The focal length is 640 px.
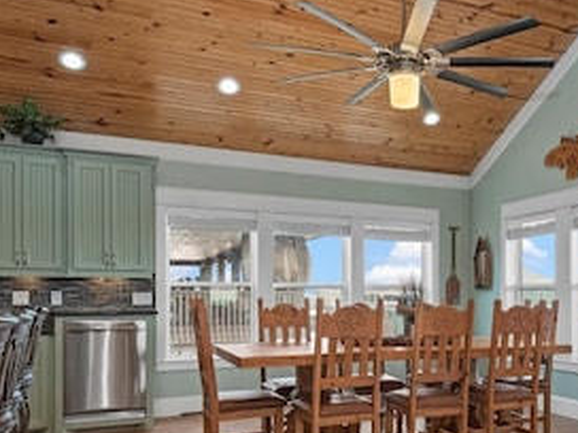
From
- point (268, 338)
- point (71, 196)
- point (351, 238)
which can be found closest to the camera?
point (268, 338)

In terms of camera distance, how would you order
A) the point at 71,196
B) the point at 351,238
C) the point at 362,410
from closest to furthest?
the point at 362,410
the point at 71,196
the point at 351,238

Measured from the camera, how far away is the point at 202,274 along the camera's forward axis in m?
6.58

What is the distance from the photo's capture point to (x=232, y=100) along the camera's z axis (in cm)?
611

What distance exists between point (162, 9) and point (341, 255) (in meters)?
2.97

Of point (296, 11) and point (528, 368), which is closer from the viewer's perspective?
point (528, 368)

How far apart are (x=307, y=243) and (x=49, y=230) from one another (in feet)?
7.66

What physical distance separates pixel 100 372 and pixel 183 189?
185 centimetres

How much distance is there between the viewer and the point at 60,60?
18.3 ft

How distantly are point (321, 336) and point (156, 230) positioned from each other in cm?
308

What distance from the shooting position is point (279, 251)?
6.77 m

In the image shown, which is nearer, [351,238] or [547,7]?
[547,7]

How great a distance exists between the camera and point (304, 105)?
618cm

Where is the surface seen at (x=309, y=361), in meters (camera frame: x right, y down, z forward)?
(0.12, 0.85, 3.75)

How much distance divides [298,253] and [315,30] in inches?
92.7

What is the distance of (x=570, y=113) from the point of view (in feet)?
18.4

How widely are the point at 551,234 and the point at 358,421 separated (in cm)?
315

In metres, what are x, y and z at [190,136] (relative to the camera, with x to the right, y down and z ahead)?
(-0.85, -0.71, 6.48)

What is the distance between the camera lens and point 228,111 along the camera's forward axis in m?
6.22

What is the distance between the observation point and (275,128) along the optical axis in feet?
21.2

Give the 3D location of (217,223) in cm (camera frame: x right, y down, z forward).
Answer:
(-64, 9, 660)

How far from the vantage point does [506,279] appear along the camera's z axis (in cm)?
648

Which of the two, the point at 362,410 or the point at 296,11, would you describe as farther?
the point at 296,11
